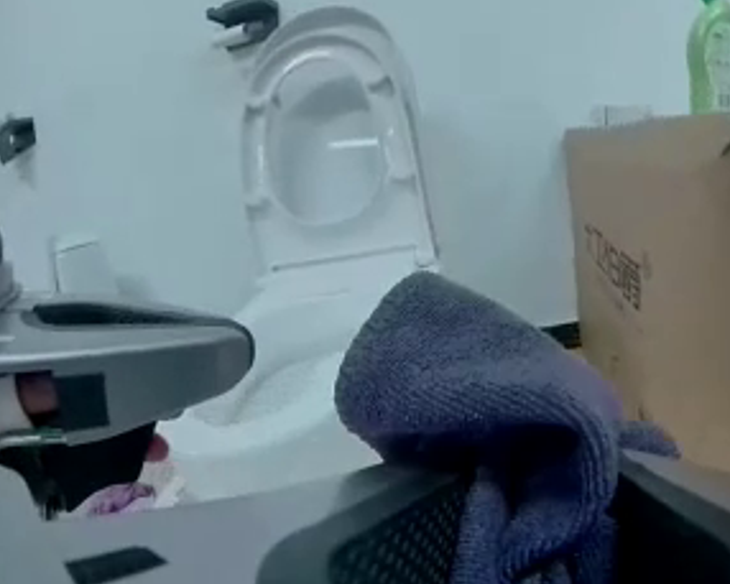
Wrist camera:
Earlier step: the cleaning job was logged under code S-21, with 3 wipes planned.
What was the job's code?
S-21

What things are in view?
A toilet, a bluish-purple cloth, a cardboard box, a green bottle, a dark basket-like container and a grey gripper.

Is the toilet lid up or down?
Up

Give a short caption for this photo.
Gripper and cloth near a toilet

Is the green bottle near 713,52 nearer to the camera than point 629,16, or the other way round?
the green bottle near 713,52

